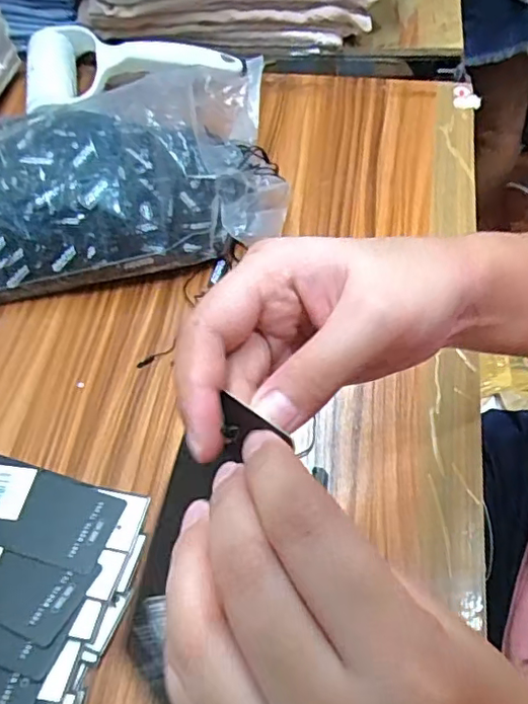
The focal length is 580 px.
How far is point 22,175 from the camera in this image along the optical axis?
0.424 m

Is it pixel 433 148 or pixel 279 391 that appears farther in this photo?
pixel 433 148

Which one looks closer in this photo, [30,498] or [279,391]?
[279,391]

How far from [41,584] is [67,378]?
142 mm

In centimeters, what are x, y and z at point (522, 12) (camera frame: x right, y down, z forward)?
(41.6, -54.0, 96.6)

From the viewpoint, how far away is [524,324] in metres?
0.272

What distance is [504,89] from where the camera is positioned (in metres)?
1.097

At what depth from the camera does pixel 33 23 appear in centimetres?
59.4

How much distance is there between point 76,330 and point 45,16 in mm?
345

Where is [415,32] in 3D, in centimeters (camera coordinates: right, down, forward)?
(14.6, -30.3, 58.1)

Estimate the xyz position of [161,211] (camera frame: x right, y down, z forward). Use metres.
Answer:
(-0.074, -0.102, 0.443)

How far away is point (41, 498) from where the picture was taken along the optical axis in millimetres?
350

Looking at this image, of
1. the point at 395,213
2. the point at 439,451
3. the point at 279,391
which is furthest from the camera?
the point at 395,213

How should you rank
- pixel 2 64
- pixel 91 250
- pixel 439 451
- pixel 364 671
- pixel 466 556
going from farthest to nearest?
pixel 2 64
pixel 91 250
pixel 439 451
pixel 466 556
pixel 364 671

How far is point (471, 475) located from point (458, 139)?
1.022 feet

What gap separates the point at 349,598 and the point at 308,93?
0.535 m

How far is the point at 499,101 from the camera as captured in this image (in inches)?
43.92

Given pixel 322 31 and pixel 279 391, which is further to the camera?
pixel 322 31

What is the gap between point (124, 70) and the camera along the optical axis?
54.8 centimetres

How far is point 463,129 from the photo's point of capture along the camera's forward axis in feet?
1.715

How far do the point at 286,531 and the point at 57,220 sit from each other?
0.355m

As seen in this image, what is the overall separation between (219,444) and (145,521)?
199 mm

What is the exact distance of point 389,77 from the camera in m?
0.574
